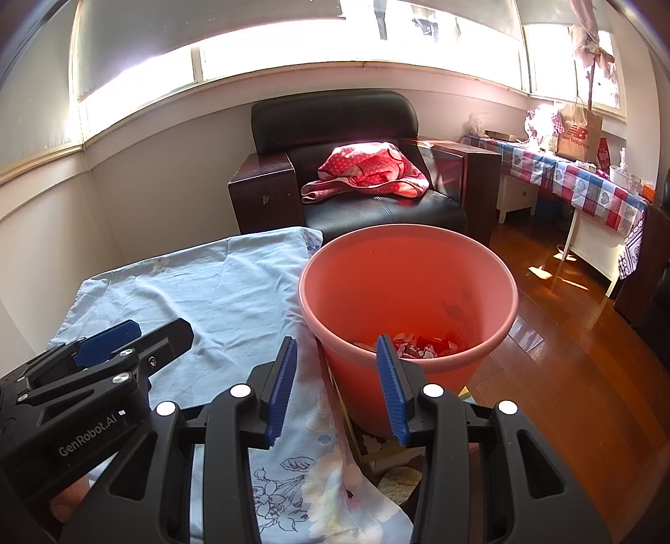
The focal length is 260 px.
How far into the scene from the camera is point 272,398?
0.252 ft

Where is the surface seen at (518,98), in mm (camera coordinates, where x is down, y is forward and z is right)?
(-1416, 1283, 1455)

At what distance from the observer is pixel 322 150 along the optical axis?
3.367 ft

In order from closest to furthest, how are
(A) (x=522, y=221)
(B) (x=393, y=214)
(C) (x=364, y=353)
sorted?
1. (C) (x=364, y=353)
2. (B) (x=393, y=214)
3. (A) (x=522, y=221)

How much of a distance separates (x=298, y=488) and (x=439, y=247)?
1.030 feet

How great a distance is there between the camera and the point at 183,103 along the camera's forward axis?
34.55 inches

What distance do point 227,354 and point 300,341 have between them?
3.17 inches

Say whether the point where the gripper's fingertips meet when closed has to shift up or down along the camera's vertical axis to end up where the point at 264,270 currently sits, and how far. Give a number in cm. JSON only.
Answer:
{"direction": "up", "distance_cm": 4.4}

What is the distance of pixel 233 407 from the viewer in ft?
0.222

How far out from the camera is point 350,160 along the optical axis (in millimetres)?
883

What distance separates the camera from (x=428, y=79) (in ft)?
3.696

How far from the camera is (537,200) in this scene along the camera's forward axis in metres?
1.432

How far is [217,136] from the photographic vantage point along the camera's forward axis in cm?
105.3

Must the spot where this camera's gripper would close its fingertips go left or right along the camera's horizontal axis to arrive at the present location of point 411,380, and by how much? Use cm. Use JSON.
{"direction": "right", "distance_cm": 2.6}

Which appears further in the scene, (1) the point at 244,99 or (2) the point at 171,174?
(2) the point at 171,174

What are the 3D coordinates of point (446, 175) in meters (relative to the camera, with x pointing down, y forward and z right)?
(-0.369, 0.841, 0.407)

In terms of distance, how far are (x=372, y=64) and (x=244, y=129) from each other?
0.751 m

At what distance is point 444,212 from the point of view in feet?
2.601

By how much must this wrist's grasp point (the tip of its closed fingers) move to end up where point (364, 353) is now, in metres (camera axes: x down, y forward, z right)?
(0.018, 0.047, 0.019)

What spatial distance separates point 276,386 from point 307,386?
120mm

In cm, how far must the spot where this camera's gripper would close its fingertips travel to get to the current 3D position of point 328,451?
8.8

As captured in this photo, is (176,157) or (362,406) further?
(176,157)

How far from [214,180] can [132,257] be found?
73.3 centimetres

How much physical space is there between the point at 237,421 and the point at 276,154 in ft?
3.538

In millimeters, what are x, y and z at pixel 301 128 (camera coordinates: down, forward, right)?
(-656, 1010, -154)

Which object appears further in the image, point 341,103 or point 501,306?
point 341,103

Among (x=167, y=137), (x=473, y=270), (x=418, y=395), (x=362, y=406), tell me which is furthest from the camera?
(x=167, y=137)
